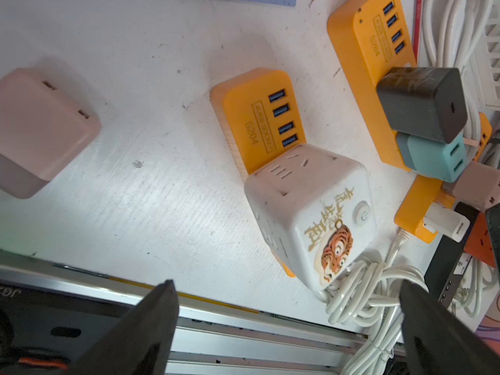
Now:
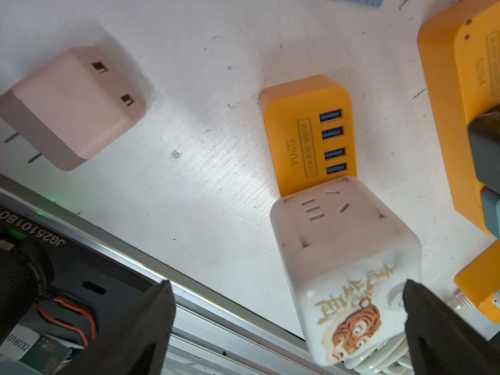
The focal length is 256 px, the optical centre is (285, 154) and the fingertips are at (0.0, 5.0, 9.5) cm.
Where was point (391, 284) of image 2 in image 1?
[353, 203]
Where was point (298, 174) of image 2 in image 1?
[260, 151]
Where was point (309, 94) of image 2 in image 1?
[257, 80]
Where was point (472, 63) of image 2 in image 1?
[368, 40]
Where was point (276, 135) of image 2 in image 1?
[235, 121]
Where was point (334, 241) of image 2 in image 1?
[305, 183]
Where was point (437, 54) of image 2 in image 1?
[343, 37]
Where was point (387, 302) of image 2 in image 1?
[353, 220]
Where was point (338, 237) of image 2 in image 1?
[307, 180]
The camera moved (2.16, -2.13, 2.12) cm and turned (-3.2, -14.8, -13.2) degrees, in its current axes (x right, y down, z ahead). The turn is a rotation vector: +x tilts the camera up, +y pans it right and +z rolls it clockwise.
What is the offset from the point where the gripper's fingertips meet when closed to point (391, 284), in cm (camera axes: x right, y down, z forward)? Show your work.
In image 1: (353, 203)
Lens distortion: small
Corrected for the turn = (353, 203) rotated by (3.2, 14.8, 13.2) degrees = (416, 216)
Disparity in y = 216 - 284 = -68 px
Pixels from centre = 216 - 154 = 62 px
Depth = (focal length * move down - pixels from centre * move ahead) / disparity = (256 * (-2.13) - 62 * 2.12) / (-68) = (-545.28 - 131.44) / (-68) = -676.72 / (-68) = 10.0 cm
Right of the camera ≈ 4.1 cm
Down from the camera ≈ 4.7 cm
From the fingertips = (right, down, depth) - fingertips = (4.1, 4.7, 10.0) - (0.0, 5.0, 9.5) = (4.1, -0.3, 0.5) cm
Is that point where the fingertips would close? maybe
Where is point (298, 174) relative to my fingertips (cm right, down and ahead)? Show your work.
In image 1: (260, 151)
Lens distortion: small
Corrected for the turn = (260, 151) rotated by (3.2, 14.8, 13.2) degrees = (329, 139)
Disparity in y = 139 - 174 = -35 px
Pixels from centre = 139 - 154 = -15 px
Depth = (focal length * move down - pixels from centre * move ahead) / disparity = (256 * (-2.13) - (-15) * 2.12) / (-35) = (-545.28 - (-31.8)) / (-35) = -513.48 / (-35) = 14.7 cm
Right of the camera = (x - centre x) * depth / focal length = (298 - 285) * 14.7 / 256 = 0.7 cm
Down from the camera = (y - centre y) * depth / focal length = (174 - 154) * 14.7 / 256 = 1.1 cm
From the fingertips = (right, down, depth) - fingertips = (0.7, 1.1, 14.7) - (0.0, 5.0, 9.5) = (0.7, -3.9, 5.2) cm
Is that point where the fingertips would close? no
